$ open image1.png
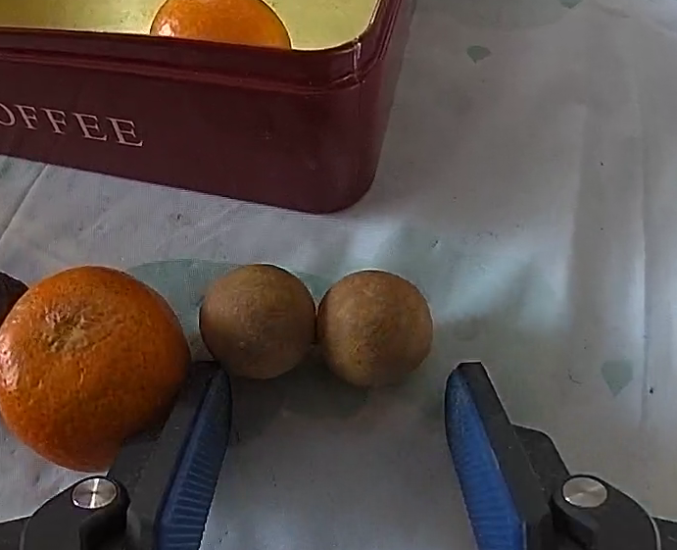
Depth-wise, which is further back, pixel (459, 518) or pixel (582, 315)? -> pixel (582, 315)
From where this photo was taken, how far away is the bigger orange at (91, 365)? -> 10.1 cm
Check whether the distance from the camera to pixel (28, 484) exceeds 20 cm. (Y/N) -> N
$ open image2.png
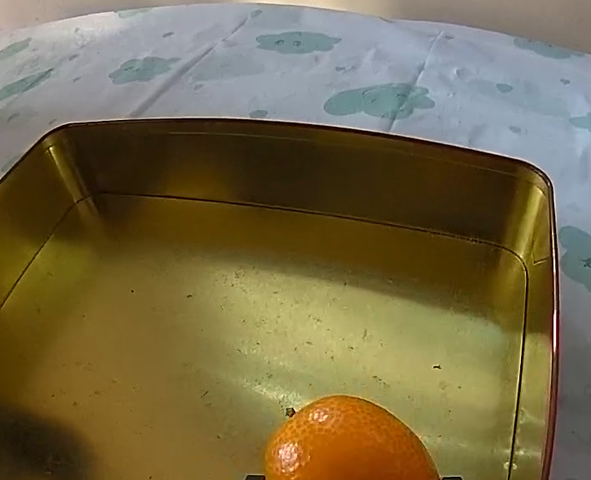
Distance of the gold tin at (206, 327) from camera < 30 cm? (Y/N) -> Y
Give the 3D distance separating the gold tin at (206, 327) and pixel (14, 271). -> 11.5 cm
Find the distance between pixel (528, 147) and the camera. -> 26.8 cm
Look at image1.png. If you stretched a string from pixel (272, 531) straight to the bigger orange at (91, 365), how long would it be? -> 4.9 cm
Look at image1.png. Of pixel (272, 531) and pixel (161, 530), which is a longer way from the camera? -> pixel (272, 531)
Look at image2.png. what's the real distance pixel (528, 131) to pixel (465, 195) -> 11.9 cm
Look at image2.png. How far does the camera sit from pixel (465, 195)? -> 19.8 cm
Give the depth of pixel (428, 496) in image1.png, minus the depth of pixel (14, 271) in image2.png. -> -11.6 cm
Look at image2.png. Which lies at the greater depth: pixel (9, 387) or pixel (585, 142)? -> pixel (585, 142)
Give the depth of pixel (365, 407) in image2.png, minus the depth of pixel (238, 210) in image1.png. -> -4.8 cm
